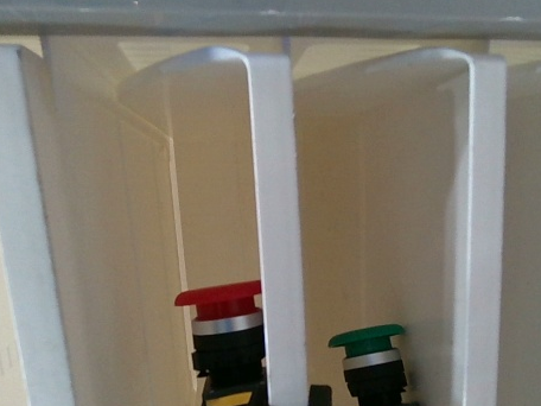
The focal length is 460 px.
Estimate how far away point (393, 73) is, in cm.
15.4
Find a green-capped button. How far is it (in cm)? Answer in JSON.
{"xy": [373, 338], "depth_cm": 22.2}
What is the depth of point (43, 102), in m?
0.119
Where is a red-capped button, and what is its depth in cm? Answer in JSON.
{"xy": [223, 302], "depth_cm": 19.8}
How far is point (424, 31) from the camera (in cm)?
12.9
